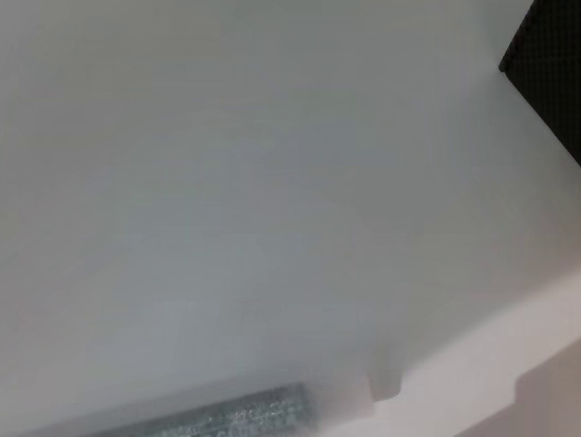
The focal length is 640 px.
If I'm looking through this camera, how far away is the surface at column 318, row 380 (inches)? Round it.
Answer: 8 inches
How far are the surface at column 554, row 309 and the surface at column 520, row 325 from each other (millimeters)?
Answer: 12 millimeters
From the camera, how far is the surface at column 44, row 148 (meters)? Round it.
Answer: 0.23 meters
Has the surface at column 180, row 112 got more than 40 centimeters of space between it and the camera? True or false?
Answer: false
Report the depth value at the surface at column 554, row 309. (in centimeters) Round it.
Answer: 21 centimeters
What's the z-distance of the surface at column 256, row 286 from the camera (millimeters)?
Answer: 215 millimeters
